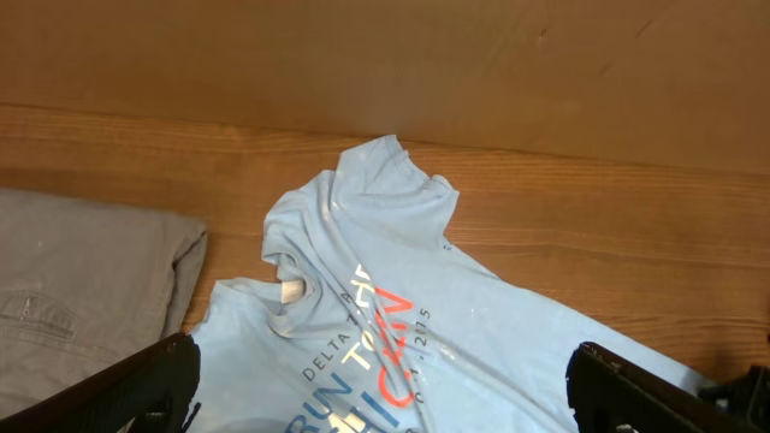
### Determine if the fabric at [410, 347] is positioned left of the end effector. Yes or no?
no

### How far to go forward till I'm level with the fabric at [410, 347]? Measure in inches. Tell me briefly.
Roughly 11.9 inches ahead of the tips.

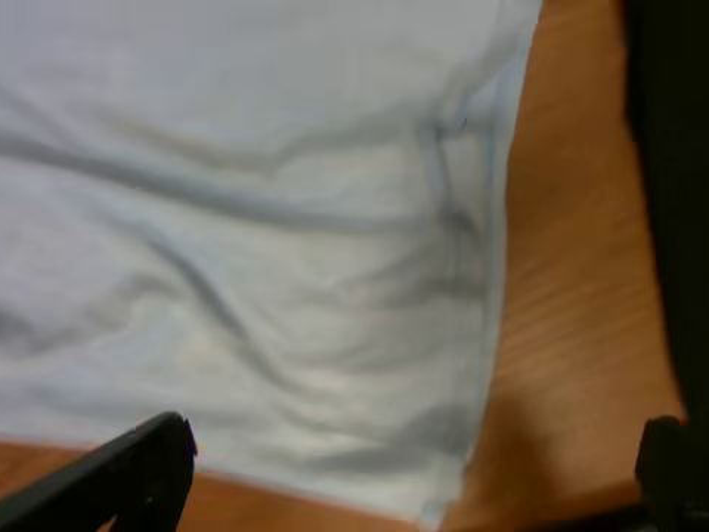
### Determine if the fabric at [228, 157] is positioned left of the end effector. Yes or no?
yes

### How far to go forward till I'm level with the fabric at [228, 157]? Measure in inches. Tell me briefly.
Roughly 8.7 inches ahead of the tips.

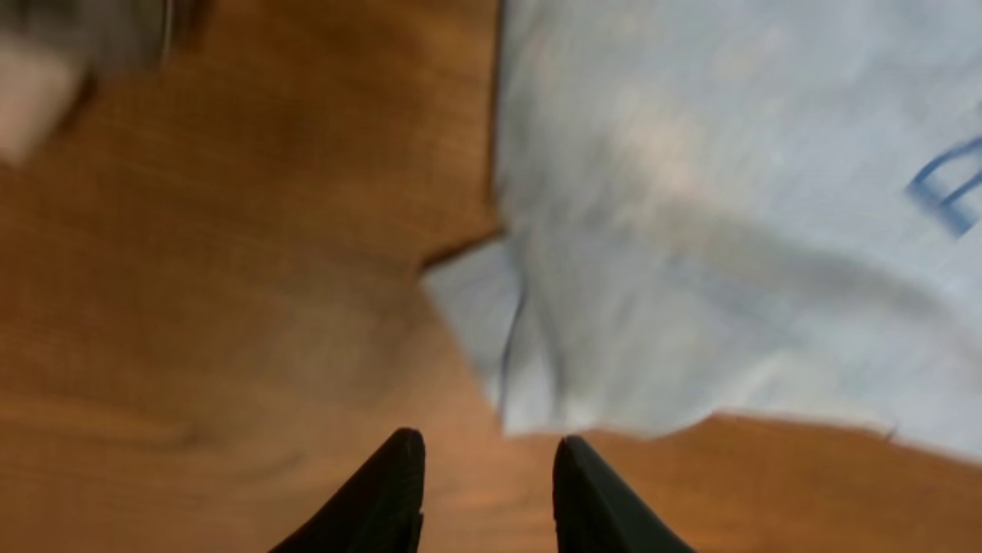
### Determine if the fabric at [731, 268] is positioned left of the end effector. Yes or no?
no

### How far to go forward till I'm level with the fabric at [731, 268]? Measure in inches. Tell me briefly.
Roughly 3.3 inches ahead of the tips.

